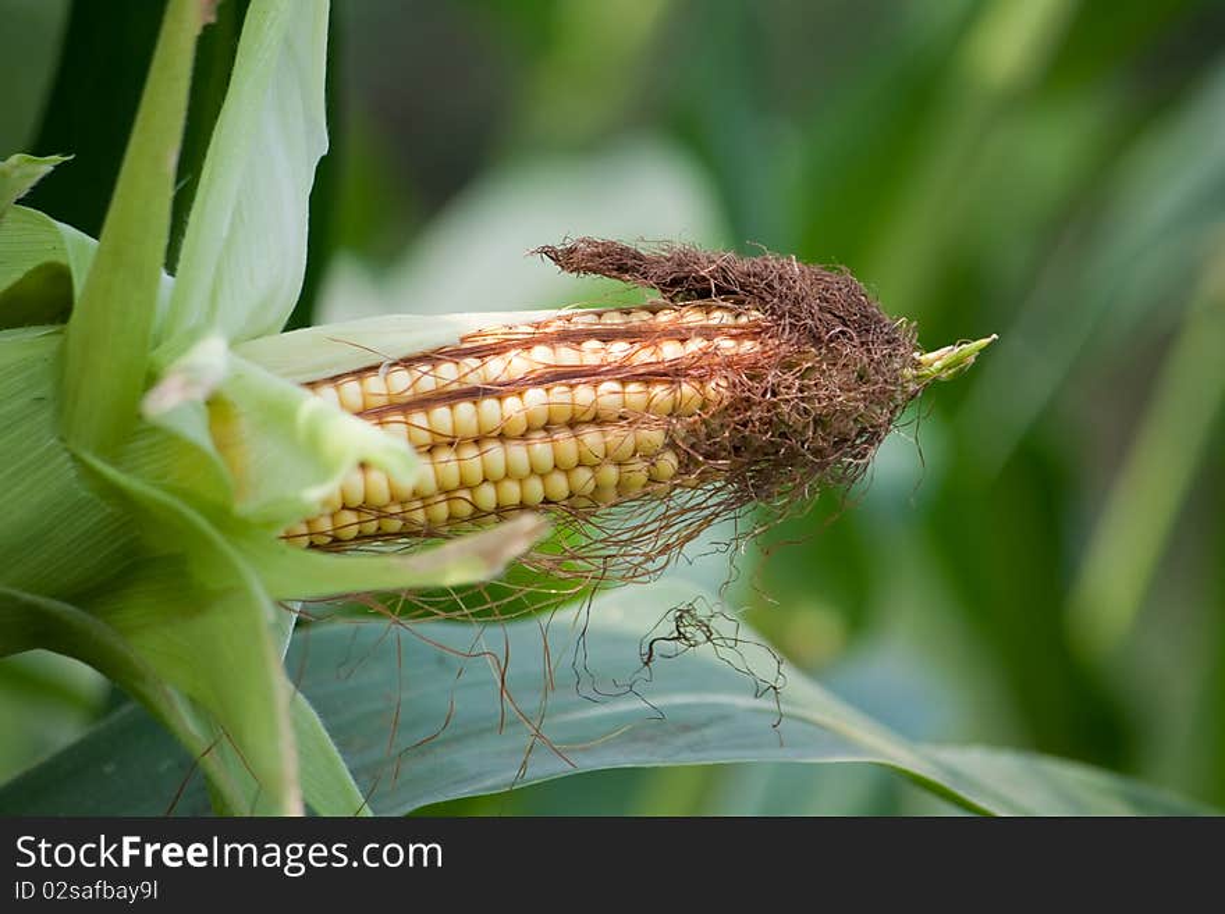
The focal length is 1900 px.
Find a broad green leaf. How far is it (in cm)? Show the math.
Location: (585, 717)
Opposite edges: (0, 792), (1203, 808)
Span in the image = √((1203 - 0)² + (808 - 792)²) = 1203 px
Actual span ≈ 27.0 cm
Depth = focal length × actual span / span in the image = 1900 × 27.0 / 1203 = 42.6 cm
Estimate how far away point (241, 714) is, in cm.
31.1
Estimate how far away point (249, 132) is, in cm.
34.4
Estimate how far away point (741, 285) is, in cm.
37.8
